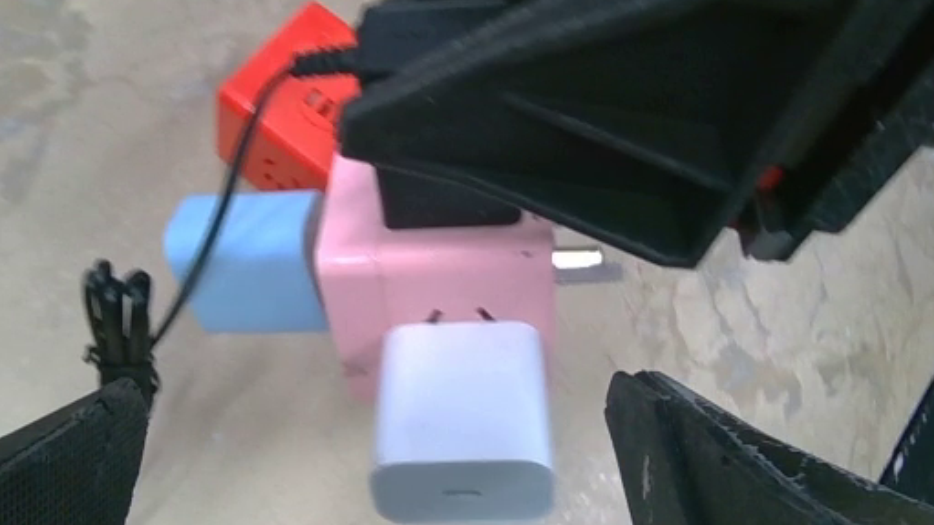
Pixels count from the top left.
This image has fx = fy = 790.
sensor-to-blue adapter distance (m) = 0.219
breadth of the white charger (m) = 0.039
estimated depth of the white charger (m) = 0.177
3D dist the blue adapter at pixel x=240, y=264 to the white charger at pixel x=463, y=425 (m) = 0.082
